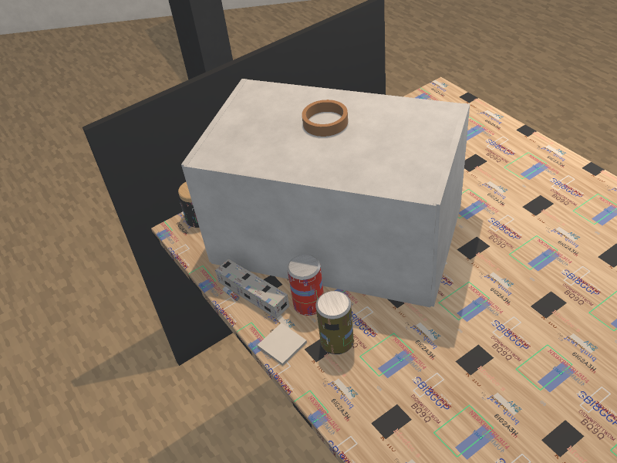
Prompt: What's the depth of the box at pixel (252, 288) in this frame in m? Format: JSON
Response: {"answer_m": 1.42}

Prompt: From where this photo was taken, how far away is the can at pixel (335, 322) in m? Format: JSON
Response: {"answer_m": 1.25}

Prompt: Tell me which of the tile at pixel (281, 343) and the surface at (10, 348) is more distant from the lens. Format: JSON
Response: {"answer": "surface at (10, 348)"}

Prompt: In this picture, how far from the camera is the surface at (430, 175) in m? Format: JSON
Response: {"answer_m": 1.25}

Prompt: Please tell me whether the surface at (321, 316) or the surface at (90, 394) is farther from the camera. Format: JSON
Response: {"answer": "surface at (90, 394)"}

